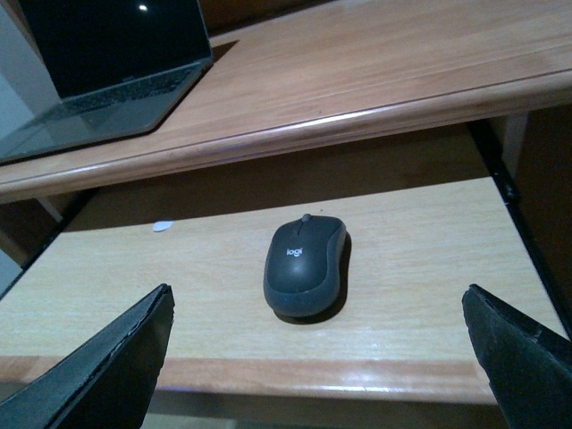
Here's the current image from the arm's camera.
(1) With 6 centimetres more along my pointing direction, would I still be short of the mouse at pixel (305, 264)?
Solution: Yep.
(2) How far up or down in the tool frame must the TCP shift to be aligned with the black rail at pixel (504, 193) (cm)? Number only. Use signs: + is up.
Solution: -5.2
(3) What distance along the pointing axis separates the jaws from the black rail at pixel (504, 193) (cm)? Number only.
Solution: 17.5
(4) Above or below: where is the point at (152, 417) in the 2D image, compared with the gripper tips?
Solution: Below.
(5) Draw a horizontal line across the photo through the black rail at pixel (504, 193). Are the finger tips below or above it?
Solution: Below.
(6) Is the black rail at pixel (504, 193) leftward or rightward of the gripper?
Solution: right
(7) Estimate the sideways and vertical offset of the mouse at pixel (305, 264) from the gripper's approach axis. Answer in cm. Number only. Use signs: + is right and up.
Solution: [0.4, -7.4]
